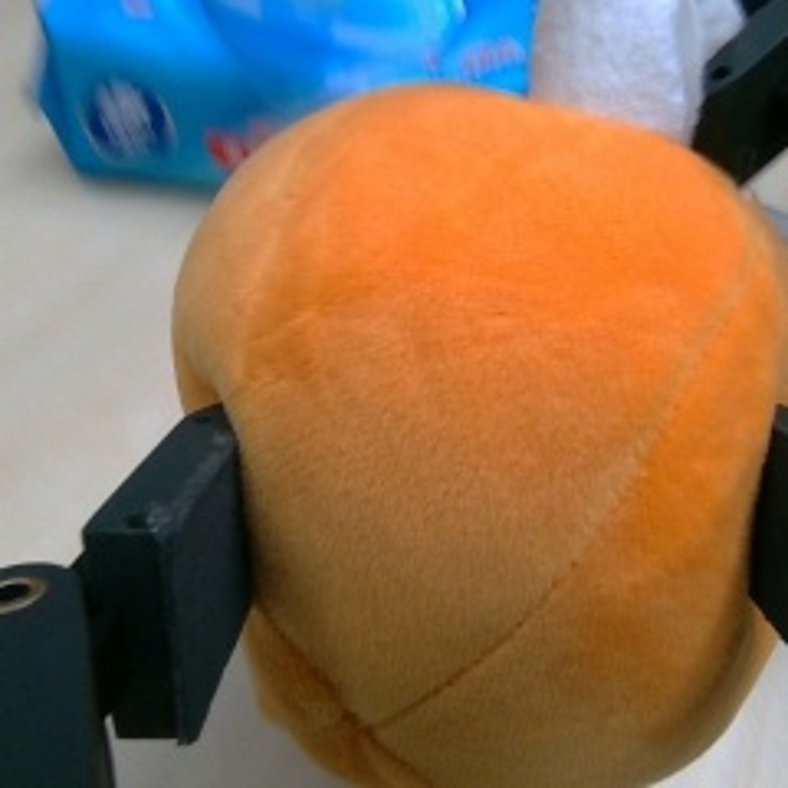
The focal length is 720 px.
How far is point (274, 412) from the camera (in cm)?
8.0
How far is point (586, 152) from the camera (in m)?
0.099
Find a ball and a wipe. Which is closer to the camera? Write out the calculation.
Ball: pixel (494, 408), depth ≈ 7.3 cm
Wipe: pixel (609, 57), depth ≈ 9.9 cm
Comparison: 7.3 < 9.9
Answer: ball
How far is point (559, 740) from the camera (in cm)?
7.5
